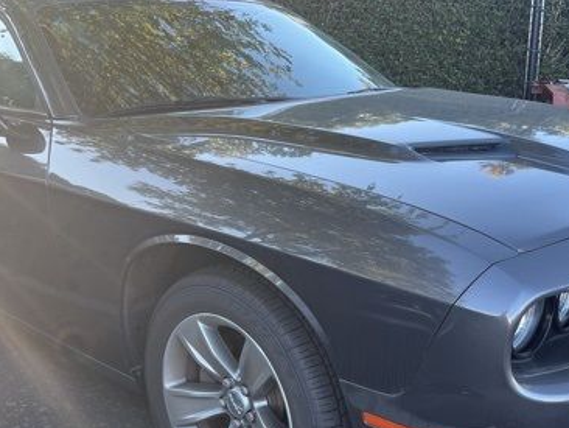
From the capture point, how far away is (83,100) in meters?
2.86

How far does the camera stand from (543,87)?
26.3 ft

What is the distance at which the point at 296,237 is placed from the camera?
80.5 inches

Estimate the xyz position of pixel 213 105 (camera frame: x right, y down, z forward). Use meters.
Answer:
(-0.26, -0.40, 3.00)

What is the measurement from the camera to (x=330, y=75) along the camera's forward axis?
11.6 ft

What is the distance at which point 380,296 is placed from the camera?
1861 mm

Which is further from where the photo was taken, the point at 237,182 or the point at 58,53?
the point at 58,53

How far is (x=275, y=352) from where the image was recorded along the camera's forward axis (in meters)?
2.10

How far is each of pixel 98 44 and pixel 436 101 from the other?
1318 millimetres

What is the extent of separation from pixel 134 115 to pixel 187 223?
2.27 feet

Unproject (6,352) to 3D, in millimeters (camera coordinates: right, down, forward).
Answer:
(-1255, 626, 3612)

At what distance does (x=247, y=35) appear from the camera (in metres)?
3.49

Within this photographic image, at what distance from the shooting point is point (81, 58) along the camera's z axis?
3.01 meters

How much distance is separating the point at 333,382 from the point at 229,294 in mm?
382

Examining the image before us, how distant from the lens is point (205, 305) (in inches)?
89.6

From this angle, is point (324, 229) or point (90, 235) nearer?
point (324, 229)

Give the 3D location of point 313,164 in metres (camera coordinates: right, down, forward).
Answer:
(0.08, -0.14, 2.28)

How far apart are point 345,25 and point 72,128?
20.7ft

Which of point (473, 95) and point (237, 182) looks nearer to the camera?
point (237, 182)

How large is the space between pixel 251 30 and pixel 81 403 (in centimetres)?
172

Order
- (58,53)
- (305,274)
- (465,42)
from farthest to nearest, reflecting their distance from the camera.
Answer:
(465,42) → (58,53) → (305,274)

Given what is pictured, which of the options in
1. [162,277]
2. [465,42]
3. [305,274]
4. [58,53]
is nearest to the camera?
[305,274]

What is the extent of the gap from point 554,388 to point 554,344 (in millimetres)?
145
